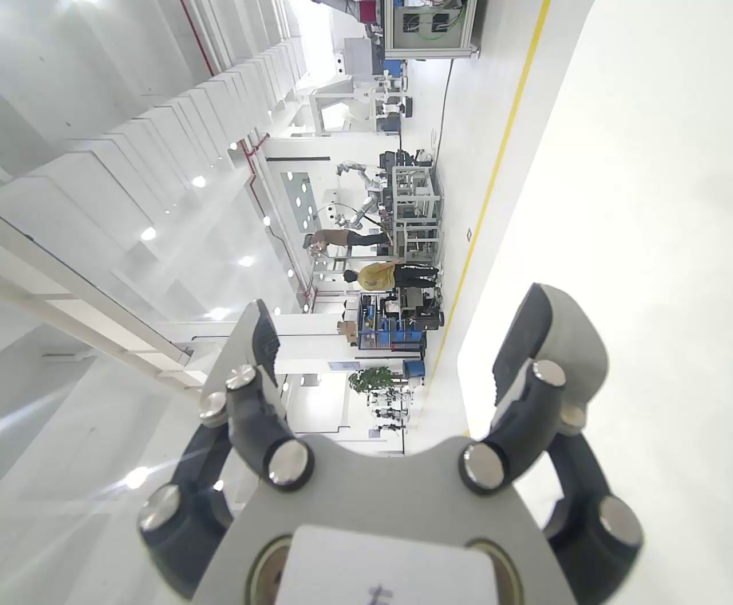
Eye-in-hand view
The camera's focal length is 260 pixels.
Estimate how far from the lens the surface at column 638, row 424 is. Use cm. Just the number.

26.6

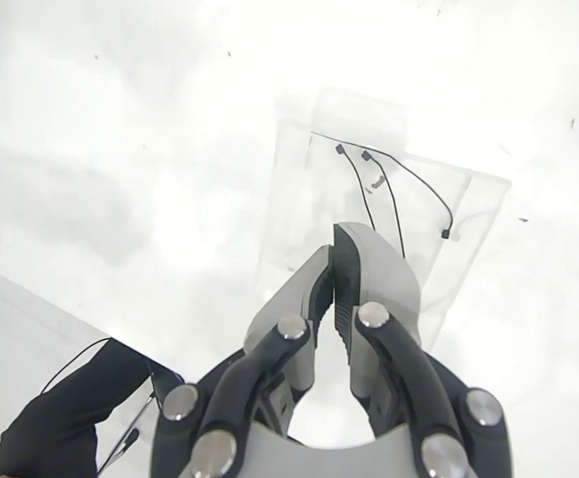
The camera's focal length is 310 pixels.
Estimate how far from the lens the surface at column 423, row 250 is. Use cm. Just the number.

16.2

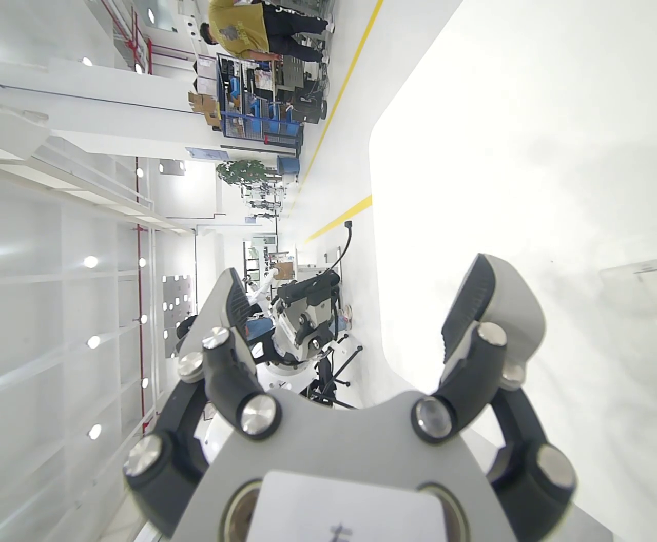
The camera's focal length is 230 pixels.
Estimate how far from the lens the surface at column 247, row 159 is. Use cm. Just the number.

500.9

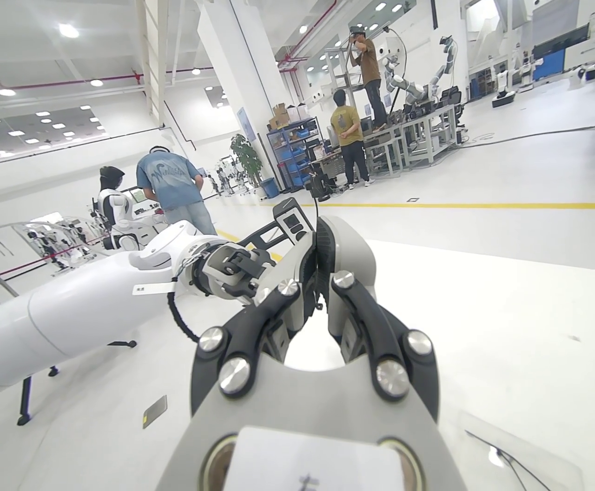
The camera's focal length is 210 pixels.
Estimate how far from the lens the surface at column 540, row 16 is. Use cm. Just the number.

407.4

